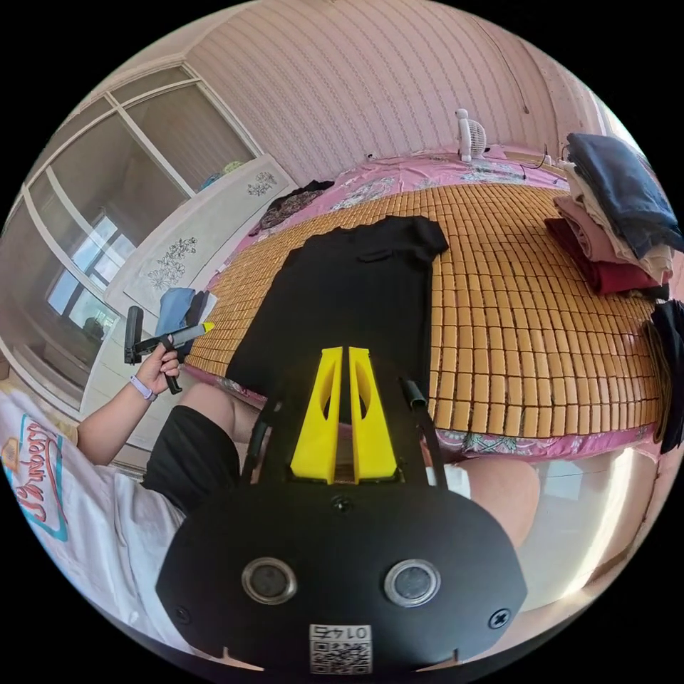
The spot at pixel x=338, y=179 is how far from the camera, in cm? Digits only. 109.3
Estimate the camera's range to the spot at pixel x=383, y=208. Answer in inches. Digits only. 21.4
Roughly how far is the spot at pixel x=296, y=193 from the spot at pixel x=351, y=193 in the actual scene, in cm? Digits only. 60.4
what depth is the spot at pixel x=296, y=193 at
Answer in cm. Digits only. 112.5
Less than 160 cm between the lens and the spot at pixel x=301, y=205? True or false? true
